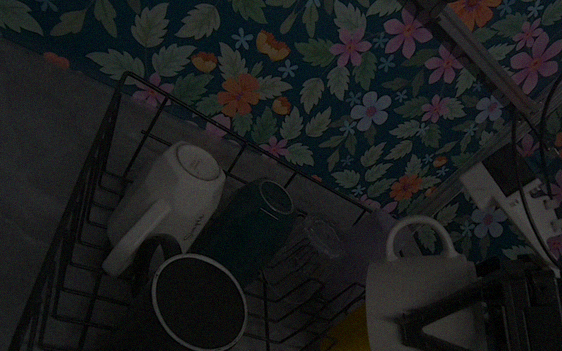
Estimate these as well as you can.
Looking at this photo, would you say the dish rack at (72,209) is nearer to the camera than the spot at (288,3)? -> Yes
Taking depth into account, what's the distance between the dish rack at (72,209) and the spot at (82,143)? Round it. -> Estimated: 24 cm.
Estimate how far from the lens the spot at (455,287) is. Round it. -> 27 cm.
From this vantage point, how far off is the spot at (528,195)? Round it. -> 27 cm or so.
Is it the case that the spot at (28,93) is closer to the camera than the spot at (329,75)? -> Yes
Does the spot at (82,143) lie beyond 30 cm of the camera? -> Yes
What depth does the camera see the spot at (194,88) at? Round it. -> Maybe 69 cm.
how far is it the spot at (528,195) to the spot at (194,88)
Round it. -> Looks like 55 cm.
